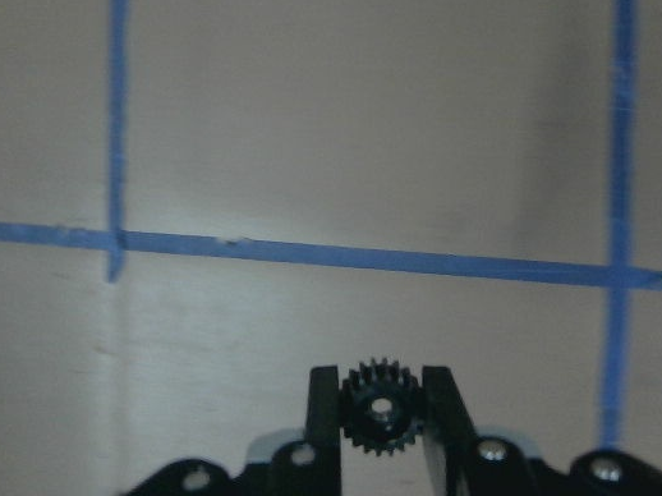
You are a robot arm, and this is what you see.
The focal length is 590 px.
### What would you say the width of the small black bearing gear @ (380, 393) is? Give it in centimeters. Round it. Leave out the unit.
2

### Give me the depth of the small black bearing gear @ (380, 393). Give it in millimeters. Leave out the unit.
136

